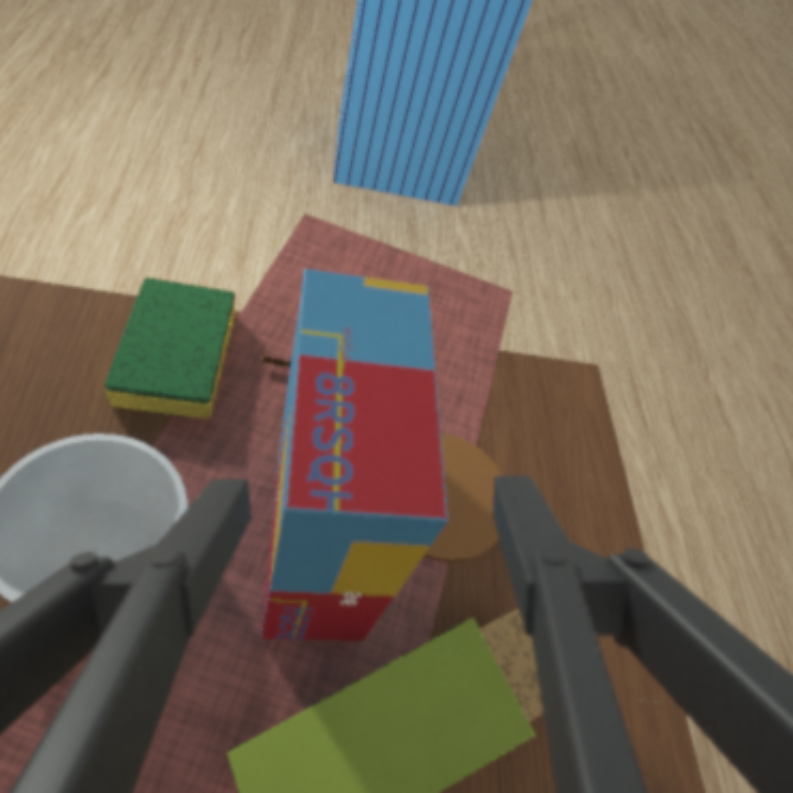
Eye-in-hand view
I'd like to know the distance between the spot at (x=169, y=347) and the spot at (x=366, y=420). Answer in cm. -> 23 cm
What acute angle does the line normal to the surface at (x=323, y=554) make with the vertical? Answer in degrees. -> 90°
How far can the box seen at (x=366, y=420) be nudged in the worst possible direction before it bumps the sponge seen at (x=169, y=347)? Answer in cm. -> 5 cm
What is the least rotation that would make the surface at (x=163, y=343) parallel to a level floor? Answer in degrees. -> 0°
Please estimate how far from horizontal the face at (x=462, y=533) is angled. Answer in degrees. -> 0°
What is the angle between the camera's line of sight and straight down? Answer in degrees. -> 38°
